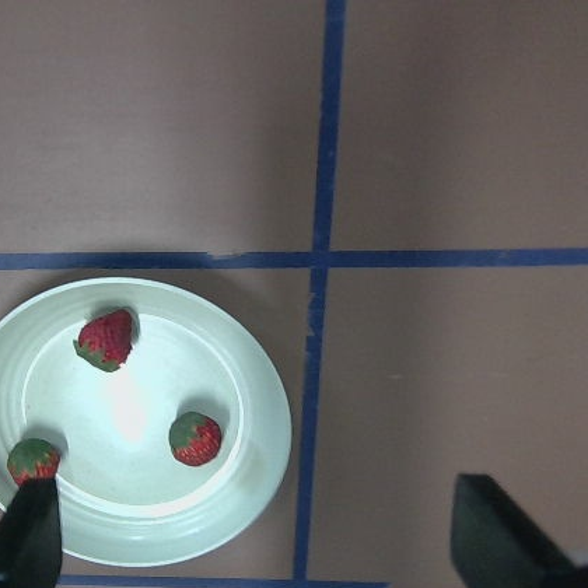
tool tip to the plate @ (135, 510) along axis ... 24.6 cm
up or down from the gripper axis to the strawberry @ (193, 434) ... down
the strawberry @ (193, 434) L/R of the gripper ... left
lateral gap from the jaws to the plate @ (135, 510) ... left: 6.4 cm
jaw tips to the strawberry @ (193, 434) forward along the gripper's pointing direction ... 21.0 cm
